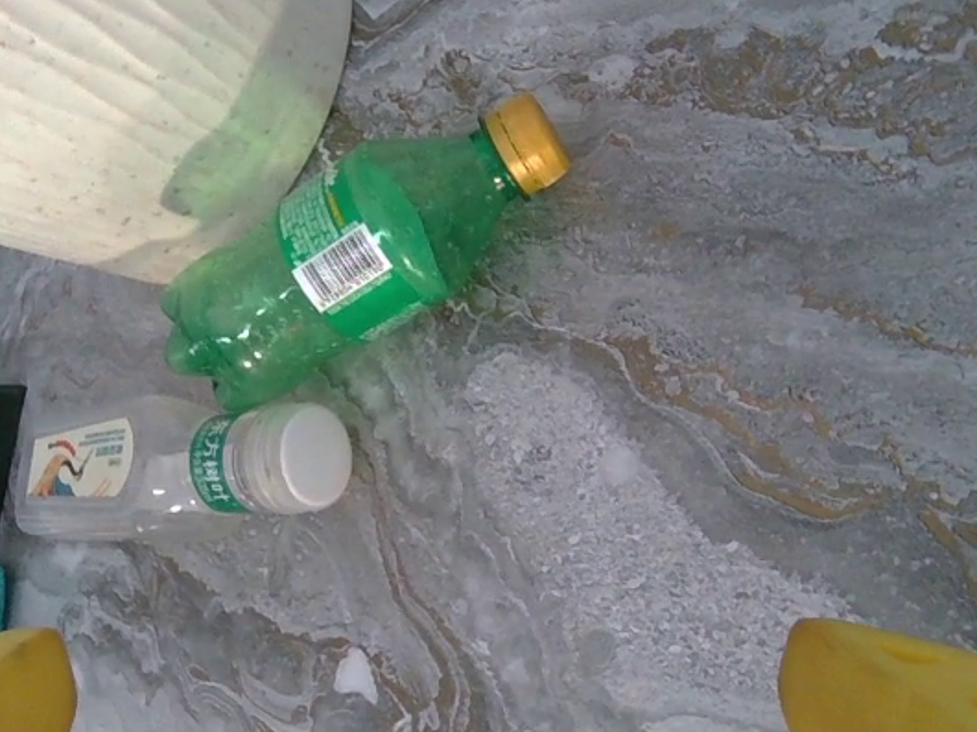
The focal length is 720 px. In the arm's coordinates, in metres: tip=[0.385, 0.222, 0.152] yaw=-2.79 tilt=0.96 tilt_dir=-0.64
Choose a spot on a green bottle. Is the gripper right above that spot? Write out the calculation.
Green bottle: at (364, 259)
Where the gripper would land: (731, 634)
Gap right in the image ≈ -0.082 m
Gap up in the image ≈ 0.116 m
Image right, in the arm's axes = (cos(yaw), sin(yaw)) = (cos(-2.79), sin(-2.79)) = (-0.939, -0.344)
Image up, in the arm's axes = (-sin(yaw), cos(yaw)) = (0.344, -0.939)
Move = gap right * image right + gap up * image up = -0.082 * (-0.939, -0.344) + 0.116 * (0.344, -0.939) = (0.117, -0.081) m
Target = tip + move = (0.385, 0.222) + (0.117, -0.081) = (0.502, 0.141) m
Distance to move = sqrt(0.117^2 + (-0.081)^2) = 0.142 m
Lined up (within 0.02 m)? 0.142 >= 0.02, so no
